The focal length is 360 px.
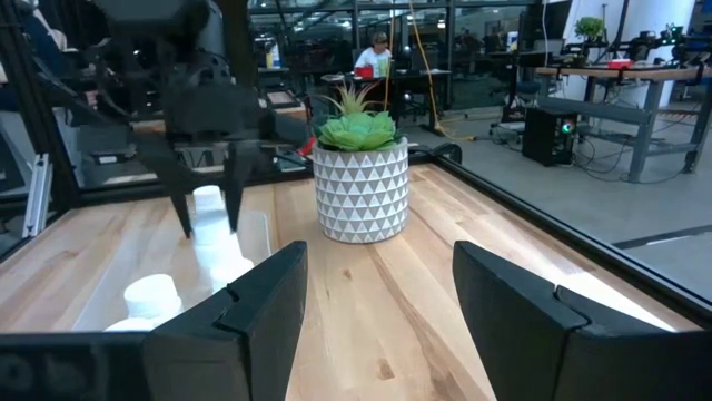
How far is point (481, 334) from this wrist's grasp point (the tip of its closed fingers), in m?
0.033

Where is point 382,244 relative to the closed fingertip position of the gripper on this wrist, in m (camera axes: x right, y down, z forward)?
(0.027, 0.041, 0.375)

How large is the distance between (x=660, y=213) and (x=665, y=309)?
8.414 feet

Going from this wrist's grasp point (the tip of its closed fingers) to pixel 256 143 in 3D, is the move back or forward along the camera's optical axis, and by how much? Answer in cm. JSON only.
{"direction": "forward", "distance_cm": 21.1}

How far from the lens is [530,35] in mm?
3511

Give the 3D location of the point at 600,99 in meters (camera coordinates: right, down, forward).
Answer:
(2.247, -0.911, 3.262)

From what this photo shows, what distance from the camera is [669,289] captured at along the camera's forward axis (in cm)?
34.5

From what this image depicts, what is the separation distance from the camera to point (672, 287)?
1.129ft

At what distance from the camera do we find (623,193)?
8.587 feet

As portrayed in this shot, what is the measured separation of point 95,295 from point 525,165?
11.409ft

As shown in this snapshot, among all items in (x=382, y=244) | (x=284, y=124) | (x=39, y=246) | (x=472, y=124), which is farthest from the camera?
(x=472, y=124)

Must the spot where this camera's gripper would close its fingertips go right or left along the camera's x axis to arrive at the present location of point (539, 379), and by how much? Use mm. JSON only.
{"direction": "right", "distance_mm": 24}

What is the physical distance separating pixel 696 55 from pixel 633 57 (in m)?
0.553

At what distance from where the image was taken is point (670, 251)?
1886 mm

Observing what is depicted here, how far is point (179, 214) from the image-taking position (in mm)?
314

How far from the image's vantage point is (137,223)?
1.943 feet

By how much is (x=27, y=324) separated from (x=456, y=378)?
42.4 centimetres

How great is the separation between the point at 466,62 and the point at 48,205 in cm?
436.8

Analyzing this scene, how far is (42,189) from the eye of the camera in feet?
1.967

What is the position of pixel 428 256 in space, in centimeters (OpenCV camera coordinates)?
(9.3, 7.0, 44.7)

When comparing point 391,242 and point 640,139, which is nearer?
point 391,242

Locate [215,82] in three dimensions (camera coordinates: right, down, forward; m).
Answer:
(-0.105, -0.089, 0.274)

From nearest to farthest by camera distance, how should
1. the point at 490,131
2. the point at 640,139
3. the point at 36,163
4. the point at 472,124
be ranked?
the point at 36,163 < the point at 640,139 < the point at 490,131 < the point at 472,124

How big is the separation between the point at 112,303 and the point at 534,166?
349.9 cm

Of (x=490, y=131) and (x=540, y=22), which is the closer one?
(x=540, y=22)

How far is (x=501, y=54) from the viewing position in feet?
11.951

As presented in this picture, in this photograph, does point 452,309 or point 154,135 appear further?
point 452,309
